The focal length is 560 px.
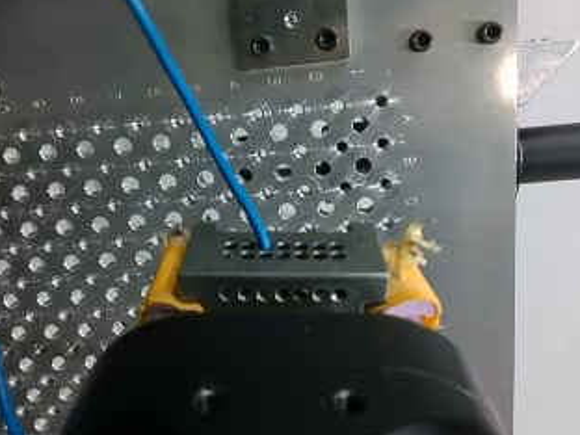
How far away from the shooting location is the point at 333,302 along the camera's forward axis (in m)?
0.12

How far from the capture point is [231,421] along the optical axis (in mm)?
68

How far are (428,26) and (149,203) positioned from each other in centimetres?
16.3

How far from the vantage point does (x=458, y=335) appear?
0.30 metres

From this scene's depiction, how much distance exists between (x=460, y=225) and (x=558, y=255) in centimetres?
7.6

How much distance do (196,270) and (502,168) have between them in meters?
0.20

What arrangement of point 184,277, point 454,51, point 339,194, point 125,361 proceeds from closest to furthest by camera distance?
point 125,361 → point 184,277 → point 454,51 → point 339,194

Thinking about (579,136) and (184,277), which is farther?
(579,136)

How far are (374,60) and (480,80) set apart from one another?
0.165 feet

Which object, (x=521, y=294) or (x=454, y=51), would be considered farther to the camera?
(x=521, y=294)

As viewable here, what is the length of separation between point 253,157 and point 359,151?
0.174 ft

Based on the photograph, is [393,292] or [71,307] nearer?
[393,292]

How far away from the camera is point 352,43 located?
262 mm

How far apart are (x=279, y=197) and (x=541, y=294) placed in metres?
0.16

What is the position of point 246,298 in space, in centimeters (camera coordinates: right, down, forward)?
(-0.9, 1.7, 11.6)

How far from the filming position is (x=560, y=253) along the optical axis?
0.32 m

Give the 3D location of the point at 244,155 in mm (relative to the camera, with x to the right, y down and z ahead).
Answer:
(-23, -31, 281)

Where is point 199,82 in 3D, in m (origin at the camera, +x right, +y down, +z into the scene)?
(-0.044, -0.066, 0.273)

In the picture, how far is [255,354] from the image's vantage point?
3.12 inches

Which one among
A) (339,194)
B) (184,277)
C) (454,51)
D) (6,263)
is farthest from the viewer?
(6,263)

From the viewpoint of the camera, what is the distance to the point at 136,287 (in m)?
0.30

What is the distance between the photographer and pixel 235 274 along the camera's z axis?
0.11m

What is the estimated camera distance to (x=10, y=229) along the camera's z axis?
30.1 cm
